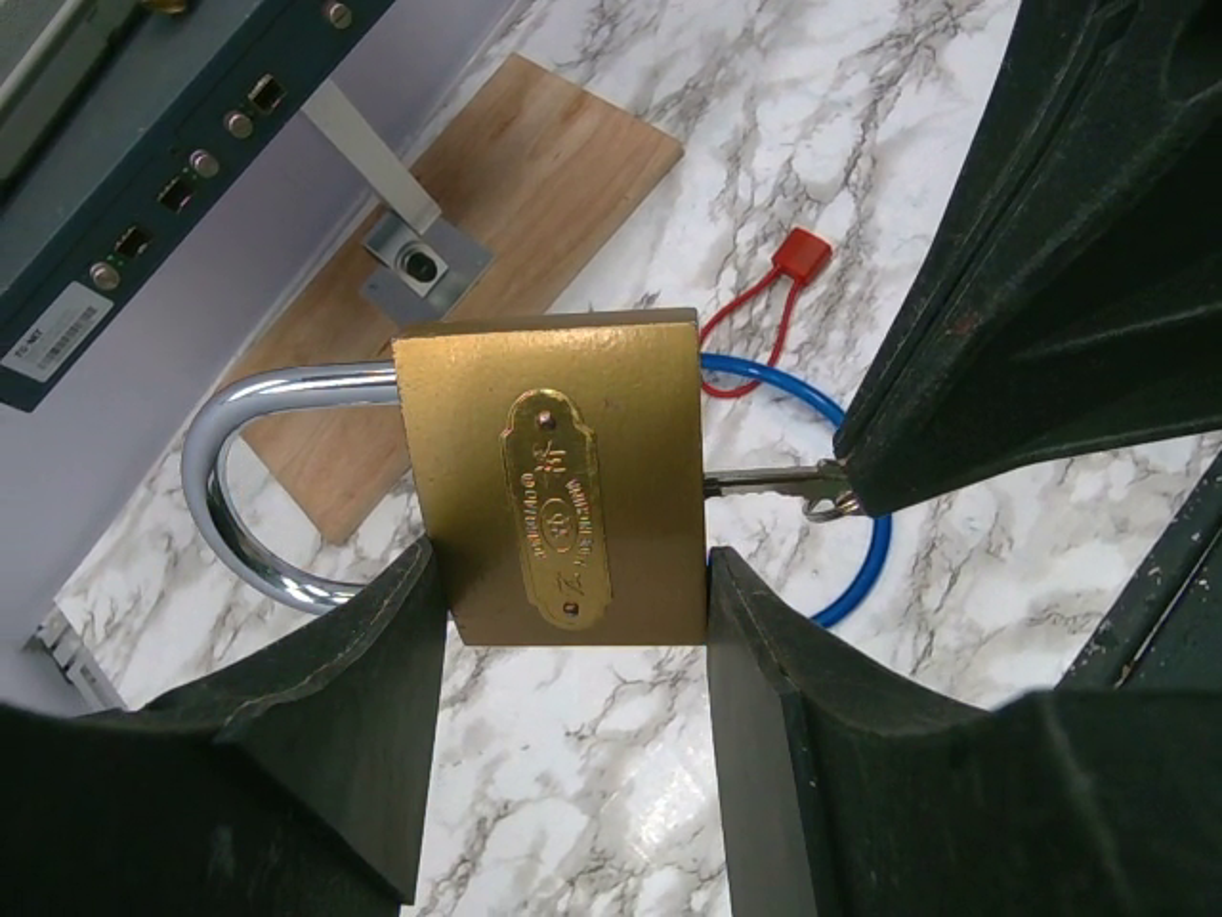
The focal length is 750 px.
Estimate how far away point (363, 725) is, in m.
0.087
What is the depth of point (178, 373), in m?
0.702
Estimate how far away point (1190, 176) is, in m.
0.090
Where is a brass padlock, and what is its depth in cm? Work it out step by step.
Location: (554, 428)
Endpoints: (416, 487), (700, 475)
Span in the image = √((700 − 416)² + (487 − 475)²) = 284 px
Actual span ≈ 4.9 cm
Depth = focal length × actual span / span in the image = 750 × 4.9 / 284 = 12.9 cm
